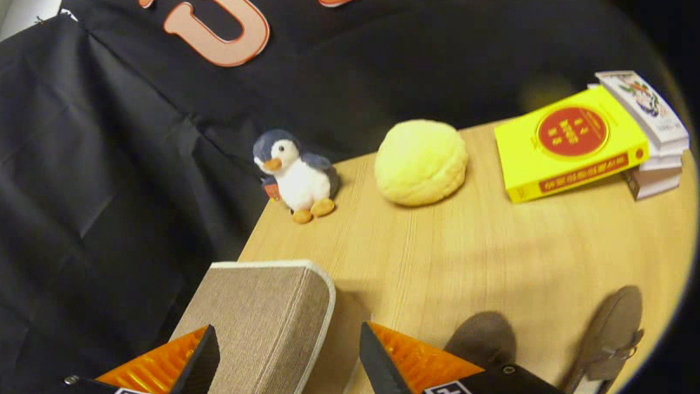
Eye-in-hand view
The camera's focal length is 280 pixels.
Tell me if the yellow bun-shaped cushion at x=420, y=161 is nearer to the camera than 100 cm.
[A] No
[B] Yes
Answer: B
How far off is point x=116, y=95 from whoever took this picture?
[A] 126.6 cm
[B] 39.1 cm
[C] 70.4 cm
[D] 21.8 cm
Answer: C
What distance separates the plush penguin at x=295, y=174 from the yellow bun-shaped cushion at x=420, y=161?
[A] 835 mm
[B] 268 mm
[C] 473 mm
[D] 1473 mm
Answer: B
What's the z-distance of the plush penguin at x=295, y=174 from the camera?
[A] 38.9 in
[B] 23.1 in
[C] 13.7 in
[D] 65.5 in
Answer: B
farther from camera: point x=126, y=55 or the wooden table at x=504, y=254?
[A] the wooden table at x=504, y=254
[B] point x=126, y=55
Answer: B
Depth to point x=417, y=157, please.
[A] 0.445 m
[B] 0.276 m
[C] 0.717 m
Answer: A
